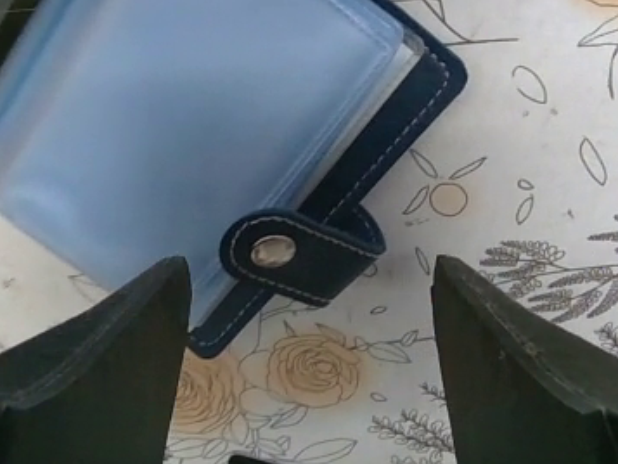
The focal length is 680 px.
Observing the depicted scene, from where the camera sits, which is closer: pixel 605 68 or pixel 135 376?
pixel 135 376

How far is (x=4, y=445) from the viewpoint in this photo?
64 mm

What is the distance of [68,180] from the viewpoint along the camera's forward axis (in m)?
0.163

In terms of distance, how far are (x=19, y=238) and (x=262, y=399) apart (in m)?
0.083

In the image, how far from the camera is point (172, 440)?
21.6 centimetres

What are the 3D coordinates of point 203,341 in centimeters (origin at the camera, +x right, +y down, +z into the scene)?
(-2.8, 2.9, 18.6)

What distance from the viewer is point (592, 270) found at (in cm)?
17.2

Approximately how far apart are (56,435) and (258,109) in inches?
3.57

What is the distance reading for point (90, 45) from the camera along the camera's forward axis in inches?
5.83

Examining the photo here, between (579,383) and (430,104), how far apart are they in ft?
0.278

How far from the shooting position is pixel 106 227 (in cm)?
16.8

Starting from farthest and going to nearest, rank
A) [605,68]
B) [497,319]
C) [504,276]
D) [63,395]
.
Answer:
[504,276], [605,68], [497,319], [63,395]

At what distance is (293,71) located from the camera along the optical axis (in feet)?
0.479

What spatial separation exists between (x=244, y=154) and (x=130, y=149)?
0.027 metres

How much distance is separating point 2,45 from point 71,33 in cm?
1.6

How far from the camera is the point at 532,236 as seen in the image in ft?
0.555

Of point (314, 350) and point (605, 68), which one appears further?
point (314, 350)

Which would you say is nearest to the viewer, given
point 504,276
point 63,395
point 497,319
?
point 63,395

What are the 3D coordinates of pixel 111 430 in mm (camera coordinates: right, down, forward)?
(-27, 27, 97)

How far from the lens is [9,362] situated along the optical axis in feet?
0.292

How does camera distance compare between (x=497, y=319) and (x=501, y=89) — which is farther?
(x=501, y=89)

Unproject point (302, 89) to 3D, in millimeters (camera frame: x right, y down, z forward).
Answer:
(-1, -31, 148)
